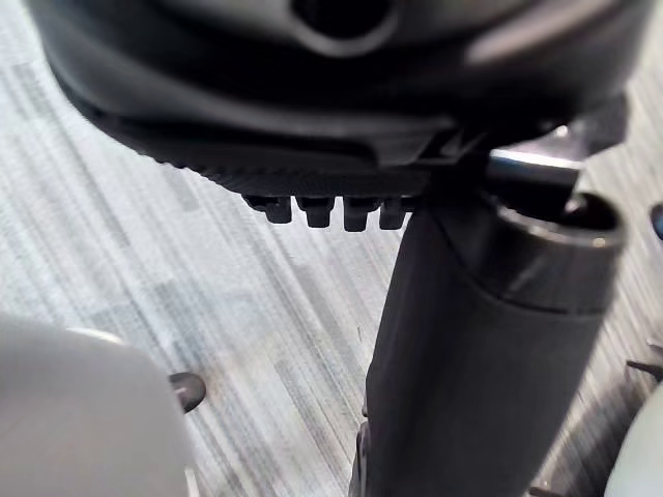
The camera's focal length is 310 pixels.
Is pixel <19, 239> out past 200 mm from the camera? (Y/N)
Y

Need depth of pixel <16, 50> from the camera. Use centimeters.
Its depth is about 46.7 cm.

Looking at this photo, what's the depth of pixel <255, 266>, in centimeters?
57.4 cm or so.

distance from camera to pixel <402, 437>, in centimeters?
Roughly 6.7 cm.

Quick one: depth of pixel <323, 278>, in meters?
I'd estimate 0.627 m.

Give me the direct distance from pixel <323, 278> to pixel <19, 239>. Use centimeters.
Roughly 47.3 cm in a straight line.

